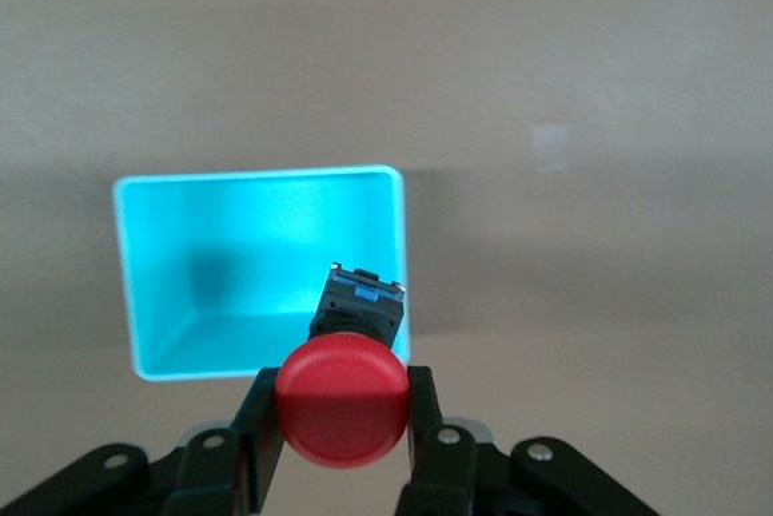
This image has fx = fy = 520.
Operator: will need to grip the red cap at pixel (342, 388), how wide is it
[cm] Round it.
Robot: It measures about 4 centimetres.
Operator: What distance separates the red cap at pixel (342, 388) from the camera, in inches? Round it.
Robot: The red cap at pixel (342, 388) sits about 5 inches away.
